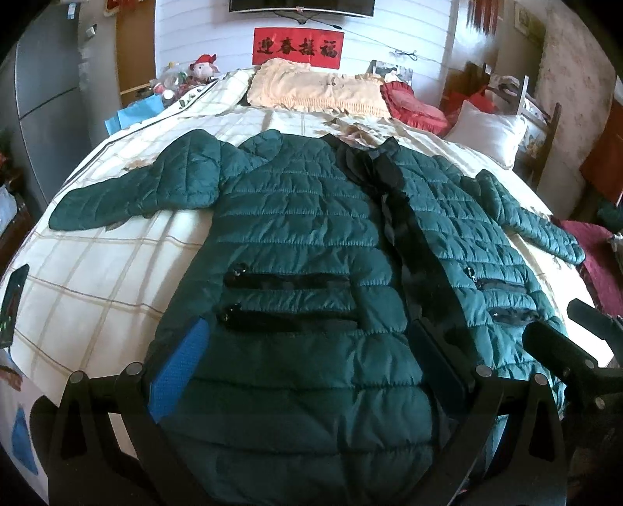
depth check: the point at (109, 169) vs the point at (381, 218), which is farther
The point at (109, 169).
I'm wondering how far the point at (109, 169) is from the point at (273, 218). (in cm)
~50.0 cm.
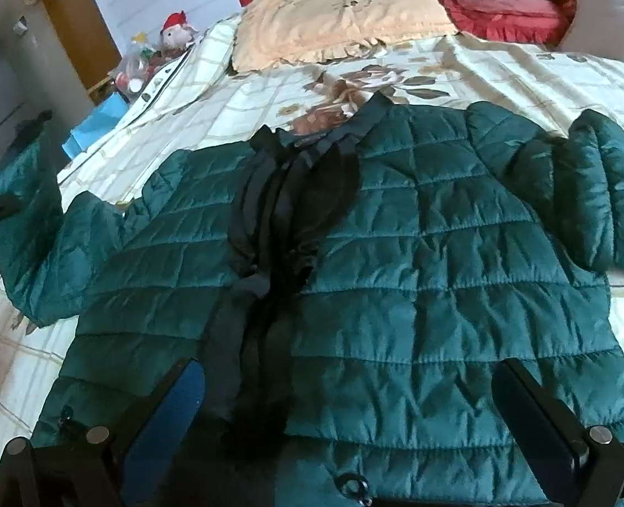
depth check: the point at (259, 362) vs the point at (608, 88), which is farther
The point at (608, 88).
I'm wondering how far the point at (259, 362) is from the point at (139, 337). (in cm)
~11.3 cm.
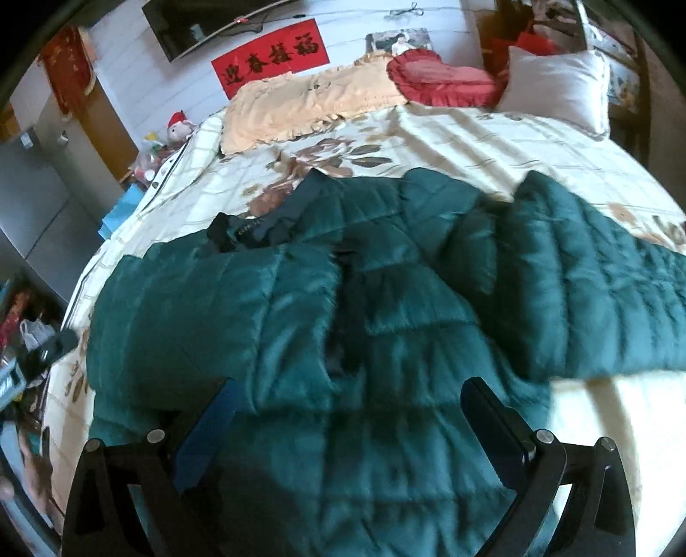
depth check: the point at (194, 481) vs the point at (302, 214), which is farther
The point at (302, 214).
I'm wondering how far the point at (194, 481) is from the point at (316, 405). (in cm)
~9.4 cm.
